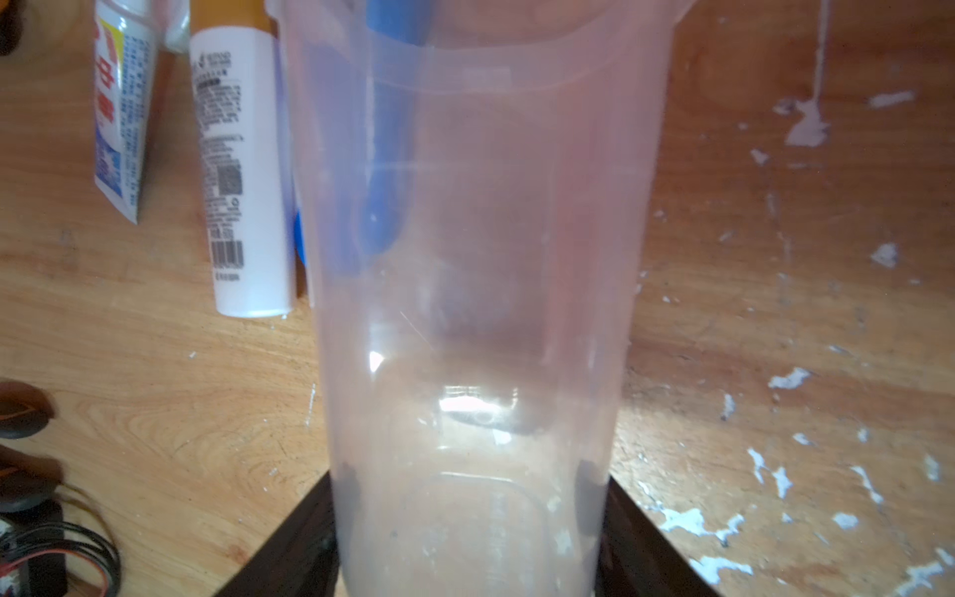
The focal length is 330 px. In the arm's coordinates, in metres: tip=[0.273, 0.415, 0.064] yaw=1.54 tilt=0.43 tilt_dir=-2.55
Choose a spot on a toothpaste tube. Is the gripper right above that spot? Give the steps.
Toothpaste tube: at (127, 32)
Going straight down, the gripper lands at: (498, 407)
Gap right in the image ≈ -0.173 m
Gap up in the image ≈ 0.153 m
Image right, in the arm's axes = (cos(yaw), sin(yaw)) = (cos(1.54), sin(1.54)) = (0.031, 1.000)
Image up, in the arm's axes = (-sin(yaw), cos(yaw)) = (-1.000, 0.031)
Move = gap right * image right + gap up * image up = -0.173 * (0.031, 1.000) + 0.153 * (-1.000, 0.031) = (-0.158, -0.168) m
Goal = tip + move = (0.273, 0.415) + (-0.158, -0.168) = (0.115, 0.247) m
Distance to move = sqrt((-0.158)^2 + (-0.168)^2) = 0.231 m
Lined up (within 0.02 m)? 0.231 >= 0.02, so no
